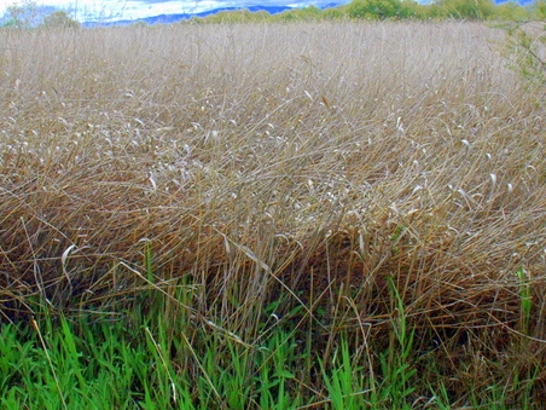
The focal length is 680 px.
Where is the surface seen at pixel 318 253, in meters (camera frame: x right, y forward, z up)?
(0.19, 2.97, -0.21)

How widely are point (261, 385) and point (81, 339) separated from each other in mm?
745

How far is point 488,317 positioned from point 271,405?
3.19 feet

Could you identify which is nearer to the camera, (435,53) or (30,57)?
(30,57)

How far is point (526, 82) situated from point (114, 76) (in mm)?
3731

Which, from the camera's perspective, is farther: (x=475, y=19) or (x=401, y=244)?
(x=475, y=19)

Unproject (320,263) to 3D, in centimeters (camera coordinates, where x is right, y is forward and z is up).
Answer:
(21, 298, -25)

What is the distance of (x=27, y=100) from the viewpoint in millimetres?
5150

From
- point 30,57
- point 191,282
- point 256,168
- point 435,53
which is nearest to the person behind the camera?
point 191,282

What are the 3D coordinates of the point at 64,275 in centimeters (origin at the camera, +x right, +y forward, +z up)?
(-87, 278, -29)

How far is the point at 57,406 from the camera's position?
239cm

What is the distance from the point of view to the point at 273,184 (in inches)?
123

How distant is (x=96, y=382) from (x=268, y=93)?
13.2 ft

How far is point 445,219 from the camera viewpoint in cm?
325

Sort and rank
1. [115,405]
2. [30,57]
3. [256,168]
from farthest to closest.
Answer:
[30,57] → [256,168] → [115,405]

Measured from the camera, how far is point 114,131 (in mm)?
4375

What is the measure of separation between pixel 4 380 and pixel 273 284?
1139 millimetres

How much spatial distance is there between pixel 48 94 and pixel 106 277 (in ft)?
9.79

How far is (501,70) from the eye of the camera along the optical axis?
7.02m

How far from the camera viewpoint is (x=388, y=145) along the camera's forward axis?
456cm

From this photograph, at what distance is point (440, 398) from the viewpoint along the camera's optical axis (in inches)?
104

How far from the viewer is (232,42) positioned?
26.4ft
